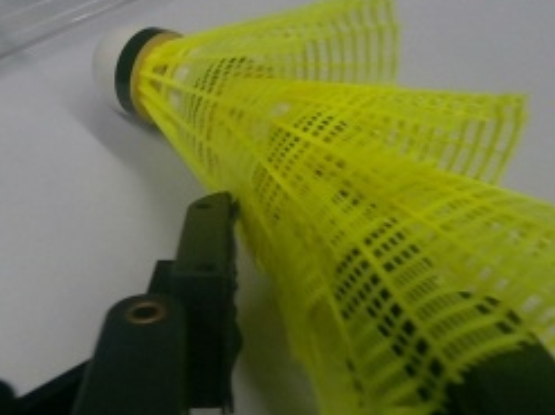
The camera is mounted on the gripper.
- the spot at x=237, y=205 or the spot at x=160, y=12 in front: the spot at x=237, y=205
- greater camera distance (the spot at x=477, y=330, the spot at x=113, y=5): the spot at x=113, y=5
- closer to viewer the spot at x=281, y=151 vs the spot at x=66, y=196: the spot at x=281, y=151
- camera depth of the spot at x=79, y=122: 14 centimetres
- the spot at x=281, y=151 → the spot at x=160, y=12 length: 11 centimetres
